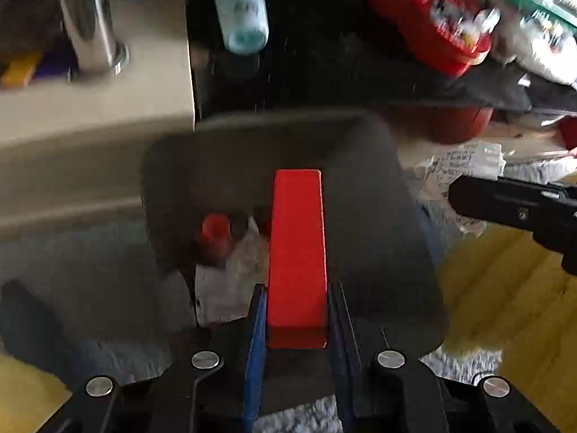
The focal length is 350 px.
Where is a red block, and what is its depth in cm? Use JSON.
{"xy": [296, 250], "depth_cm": 12.5}
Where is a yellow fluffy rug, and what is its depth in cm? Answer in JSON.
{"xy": [553, 306], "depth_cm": 22.0}
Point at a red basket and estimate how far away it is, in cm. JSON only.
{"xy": [424, 20], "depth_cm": 31.3}
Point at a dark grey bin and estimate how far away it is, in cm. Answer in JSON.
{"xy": [378, 157], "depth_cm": 26.3}
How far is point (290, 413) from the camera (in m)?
0.39
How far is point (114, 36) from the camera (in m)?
0.24
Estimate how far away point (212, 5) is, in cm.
28.8
